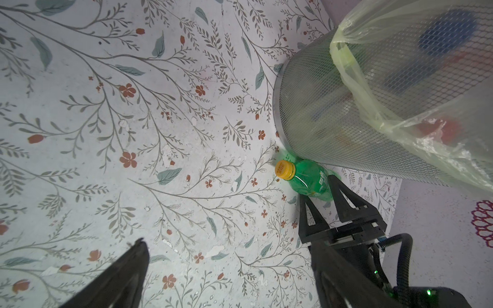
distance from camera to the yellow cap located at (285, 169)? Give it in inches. 11.0 inches
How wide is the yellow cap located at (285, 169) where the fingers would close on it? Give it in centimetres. 3.3 centimetres
